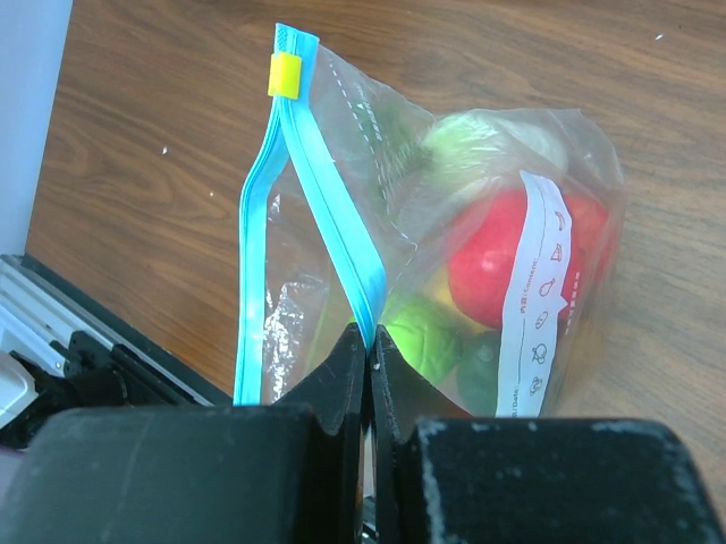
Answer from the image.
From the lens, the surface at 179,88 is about 48.9 cm away.
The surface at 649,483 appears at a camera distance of 3.0 cm.
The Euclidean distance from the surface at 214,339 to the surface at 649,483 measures 50.1 cm.
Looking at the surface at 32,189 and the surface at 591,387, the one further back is the surface at 32,189.
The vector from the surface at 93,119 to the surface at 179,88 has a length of 15.1 cm.
